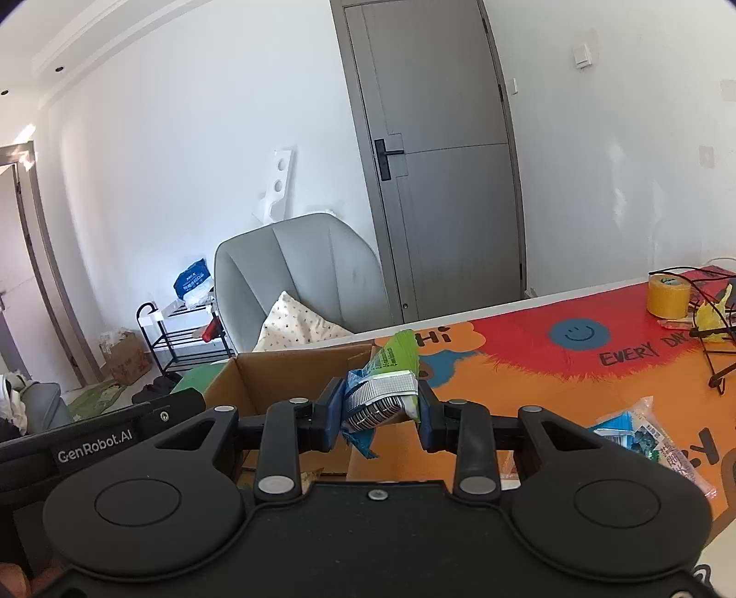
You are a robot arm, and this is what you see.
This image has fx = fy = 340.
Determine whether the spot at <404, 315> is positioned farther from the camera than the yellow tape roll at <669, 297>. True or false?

true

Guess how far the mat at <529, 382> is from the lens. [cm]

36 centimeters

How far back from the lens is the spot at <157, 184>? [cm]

170 centimeters

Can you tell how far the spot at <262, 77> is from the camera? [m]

1.51 meters

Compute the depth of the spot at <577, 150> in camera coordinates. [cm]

109 centimeters

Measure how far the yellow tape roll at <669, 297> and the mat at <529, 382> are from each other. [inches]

11 inches

